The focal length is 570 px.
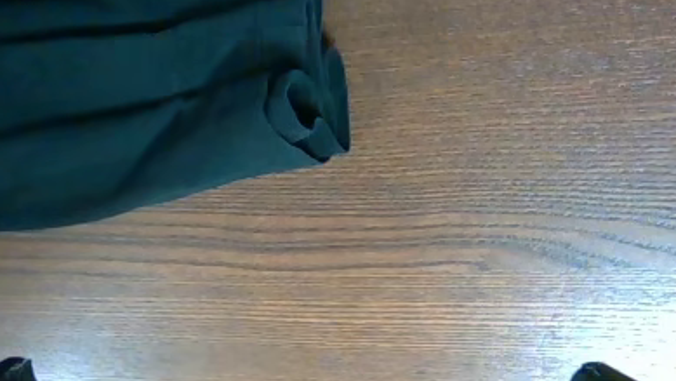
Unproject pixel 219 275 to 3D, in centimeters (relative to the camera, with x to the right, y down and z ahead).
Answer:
(-6.2, 4.5, 29.3)

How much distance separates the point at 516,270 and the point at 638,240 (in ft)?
0.175

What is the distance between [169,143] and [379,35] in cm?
11.5

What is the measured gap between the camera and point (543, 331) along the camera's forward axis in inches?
10.68

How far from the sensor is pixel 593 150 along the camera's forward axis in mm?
254

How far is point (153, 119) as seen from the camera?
27.9cm

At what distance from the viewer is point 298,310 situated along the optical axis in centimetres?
28.9

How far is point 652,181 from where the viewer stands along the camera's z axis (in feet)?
0.827

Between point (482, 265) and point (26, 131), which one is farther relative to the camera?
point (26, 131)

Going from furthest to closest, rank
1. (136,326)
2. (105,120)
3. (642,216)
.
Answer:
1. (136,326)
2. (105,120)
3. (642,216)

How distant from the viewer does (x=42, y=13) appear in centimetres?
27.9

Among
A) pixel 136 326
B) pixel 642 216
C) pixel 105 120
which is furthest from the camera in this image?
pixel 136 326

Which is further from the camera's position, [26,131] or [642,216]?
[26,131]

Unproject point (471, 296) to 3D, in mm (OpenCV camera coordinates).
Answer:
(63, 50, 273)

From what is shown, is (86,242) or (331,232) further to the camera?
(86,242)

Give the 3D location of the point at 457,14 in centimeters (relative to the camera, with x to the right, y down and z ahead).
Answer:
(5.3, -7.8, 25.2)

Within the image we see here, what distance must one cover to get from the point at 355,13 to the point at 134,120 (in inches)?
4.82

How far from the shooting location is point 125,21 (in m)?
0.273

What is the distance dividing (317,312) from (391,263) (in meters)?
0.047

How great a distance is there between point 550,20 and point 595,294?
12.5 centimetres

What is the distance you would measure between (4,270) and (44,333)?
43mm

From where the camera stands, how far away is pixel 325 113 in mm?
258

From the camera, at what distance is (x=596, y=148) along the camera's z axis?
0.831 ft
